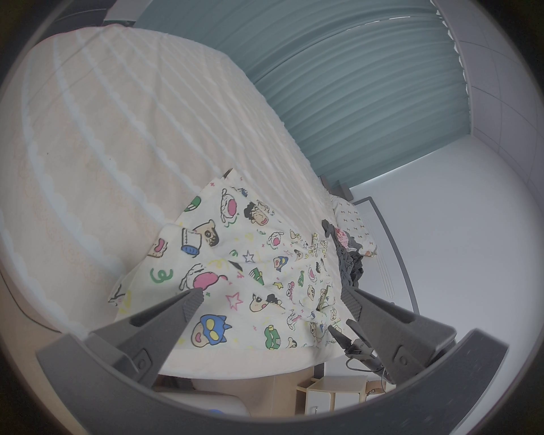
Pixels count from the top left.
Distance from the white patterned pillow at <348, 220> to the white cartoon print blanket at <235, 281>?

134.9 centimeters.

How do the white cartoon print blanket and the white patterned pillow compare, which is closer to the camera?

The white cartoon print blanket.

